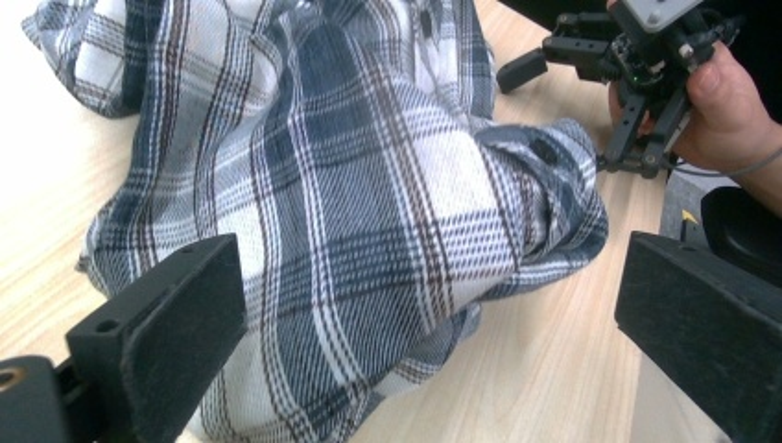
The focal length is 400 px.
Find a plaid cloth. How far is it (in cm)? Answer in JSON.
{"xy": [321, 146], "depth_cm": 11.3}
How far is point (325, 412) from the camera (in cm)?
9.7
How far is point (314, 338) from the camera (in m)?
0.094
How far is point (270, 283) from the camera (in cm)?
10.7
